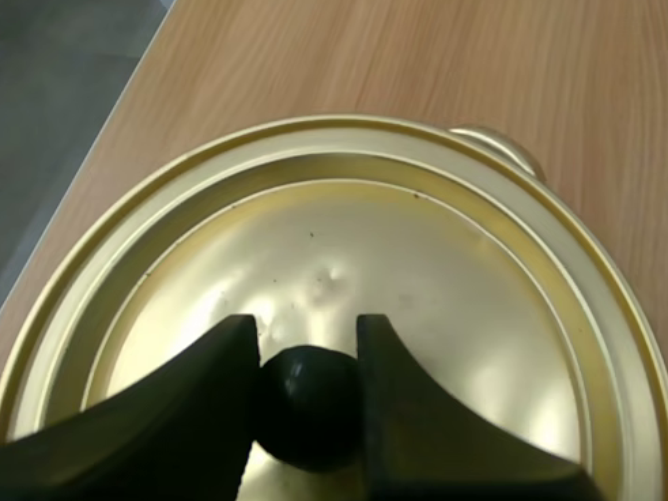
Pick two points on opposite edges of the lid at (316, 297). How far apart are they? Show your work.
Real size ≈ 16.0 cm
Endpoints: (62, 265), (653, 340)
Size in pixels = √((653 - 62)² + (340 - 265)²) = 596 px
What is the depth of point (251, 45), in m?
0.37
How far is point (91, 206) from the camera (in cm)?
33.0
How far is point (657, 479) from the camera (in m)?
0.12
